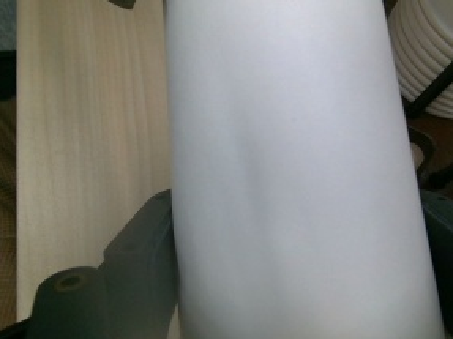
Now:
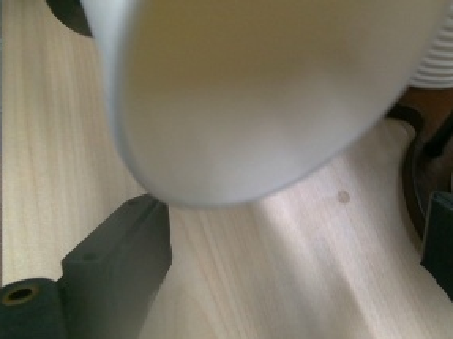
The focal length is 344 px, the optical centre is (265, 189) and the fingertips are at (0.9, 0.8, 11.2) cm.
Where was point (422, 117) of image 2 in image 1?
[433, 145]
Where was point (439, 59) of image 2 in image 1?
out of view
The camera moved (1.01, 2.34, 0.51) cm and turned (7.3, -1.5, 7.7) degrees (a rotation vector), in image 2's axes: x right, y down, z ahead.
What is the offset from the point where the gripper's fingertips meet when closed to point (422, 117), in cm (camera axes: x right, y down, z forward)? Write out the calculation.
Same point in image 1: (433, 145)
Lens distortion: small
With the camera's turn undone = (433, 145) rotated by (-7.3, 1.5, -7.7) degrees = (438, 166)
Disparity in y = 166 - 117 = 49 px
Pixels from centre = 166 - 189 = -23 px
Depth = (focal length * move down - pixels from centre * move ahead) / disparity = (344 * 2.34 - (-23) * 0.51) / 49 = (804.96 - (-11.73)) / 49 = 816.69 / 49 = 16.7 cm
Right of the camera = (x - centre x) * depth / focal length = (422 - 265) * 16.7 / 344 = 7.6 cm
Down from the camera = (y - centre y) * depth / focal length = (117 - 189) * 16.7 / 344 = -3.5 cm
Offset = (right, down, depth) - fingertips = (7.6, -3.5, 16.7) - (0.9, 0.8, 11.2) = (6.7, -4.3, 5.5) cm
Would the fingertips close on that exact spot? no
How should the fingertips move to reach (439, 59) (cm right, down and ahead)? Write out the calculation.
Same point in image 1: out of view, so can't triangulate
Depth by eye ≈ 15.4 cm
Right of the camera = (x - centre x) * depth / focal length = (439 - 265) * 15.4 / 344 = 7.8 cm
Down from the camera = (y - centre y) * depth / focal length = (59 - 189) * 15.4 / 344 = -5.8 cm
Offset = (right, down, depth) - fingertips = (7.8, -5.8, 15.4) - (0.9, 0.8, 11.2) = (6.9, -6.6, 4.2) cm
Would the fingertips close on that exact spot? no
